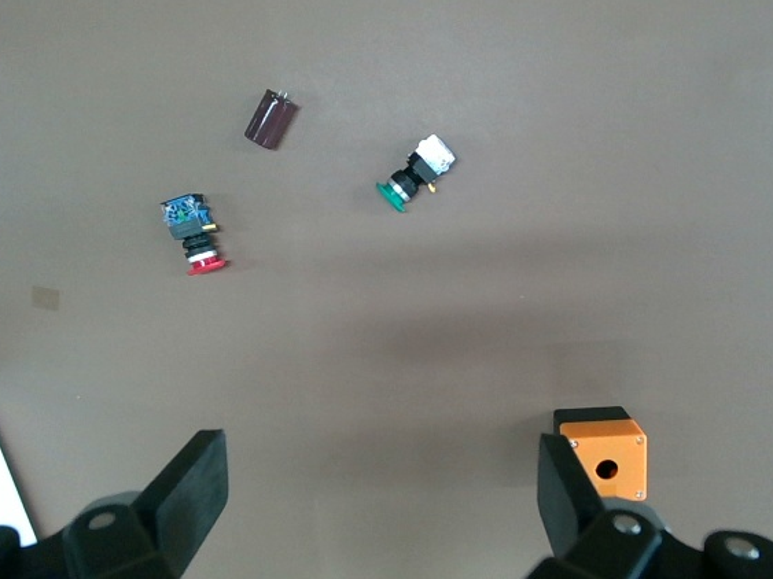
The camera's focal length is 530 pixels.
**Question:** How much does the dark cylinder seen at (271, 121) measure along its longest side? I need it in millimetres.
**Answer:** Approx. 54 mm

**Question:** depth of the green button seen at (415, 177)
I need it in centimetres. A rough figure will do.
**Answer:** Approx. 52 cm

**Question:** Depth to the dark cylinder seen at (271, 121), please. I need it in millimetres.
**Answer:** Approx. 512 mm

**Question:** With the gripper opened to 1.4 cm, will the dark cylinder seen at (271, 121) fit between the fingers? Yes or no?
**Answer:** No

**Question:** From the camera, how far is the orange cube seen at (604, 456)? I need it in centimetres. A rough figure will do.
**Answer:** Approx. 52 cm

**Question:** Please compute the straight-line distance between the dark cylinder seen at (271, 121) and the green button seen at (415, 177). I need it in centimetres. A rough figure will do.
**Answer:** Approx. 15 cm

